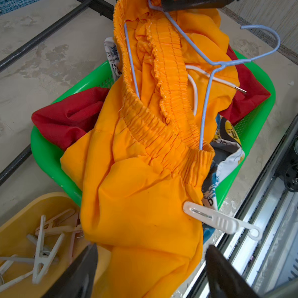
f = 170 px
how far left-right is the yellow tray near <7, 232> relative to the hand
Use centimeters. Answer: left: 18.6 cm
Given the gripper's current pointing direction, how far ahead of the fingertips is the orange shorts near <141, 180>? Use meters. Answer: 0.080 m
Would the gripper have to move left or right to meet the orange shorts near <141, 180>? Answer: left
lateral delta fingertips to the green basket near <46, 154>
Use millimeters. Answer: left: 134 mm
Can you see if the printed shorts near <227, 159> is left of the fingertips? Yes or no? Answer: no
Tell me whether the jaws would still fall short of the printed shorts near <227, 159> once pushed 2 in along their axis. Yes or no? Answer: yes
